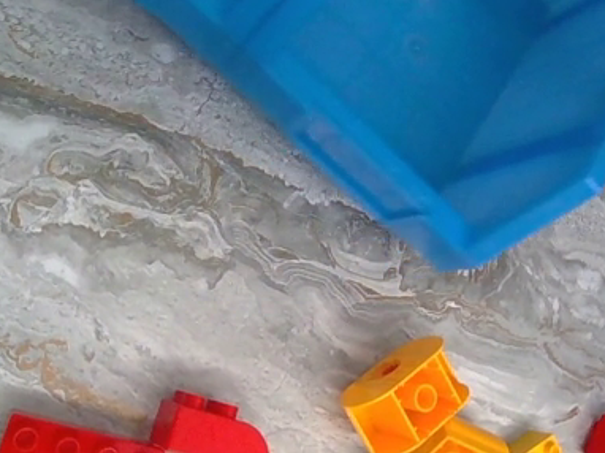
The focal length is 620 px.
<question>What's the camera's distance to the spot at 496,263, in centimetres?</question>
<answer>Approximately 38.0cm.</answer>
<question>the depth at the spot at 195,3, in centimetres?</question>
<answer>That's 24.7cm.</answer>
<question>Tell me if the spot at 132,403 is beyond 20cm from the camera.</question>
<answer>yep</answer>
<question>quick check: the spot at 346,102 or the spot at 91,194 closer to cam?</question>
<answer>It's the spot at 91,194.</answer>
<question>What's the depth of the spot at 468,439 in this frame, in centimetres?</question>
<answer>30.9cm, roughly.</answer>
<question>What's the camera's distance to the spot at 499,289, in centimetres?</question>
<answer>About 37.8cm.</answer>
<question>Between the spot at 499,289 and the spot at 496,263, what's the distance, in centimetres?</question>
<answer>It's about 1.6cm.</answer>
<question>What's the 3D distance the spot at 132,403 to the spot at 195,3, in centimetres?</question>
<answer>Approximately 17.1cm.</answer>
